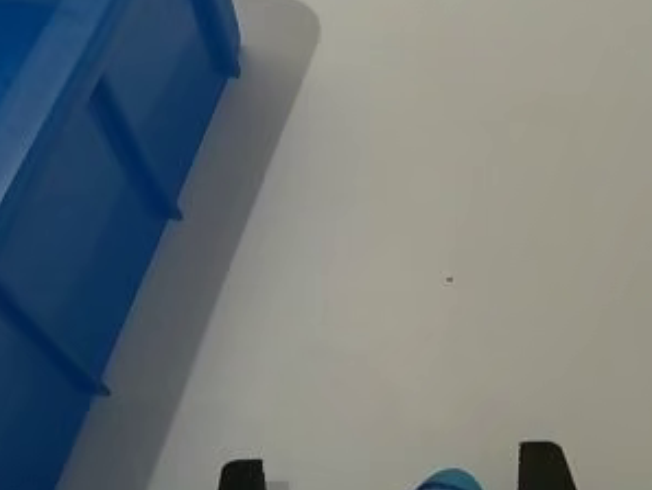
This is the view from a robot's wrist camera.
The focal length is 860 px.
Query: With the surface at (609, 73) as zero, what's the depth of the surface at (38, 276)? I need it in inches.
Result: -2.7 inches.
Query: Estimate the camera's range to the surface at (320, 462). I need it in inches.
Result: 7.1 inches.
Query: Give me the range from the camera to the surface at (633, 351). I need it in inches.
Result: 7.3 inches.
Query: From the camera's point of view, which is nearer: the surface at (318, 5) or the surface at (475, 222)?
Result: The surface at (475, 222).
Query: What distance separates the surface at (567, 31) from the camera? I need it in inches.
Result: 9.1 inches.
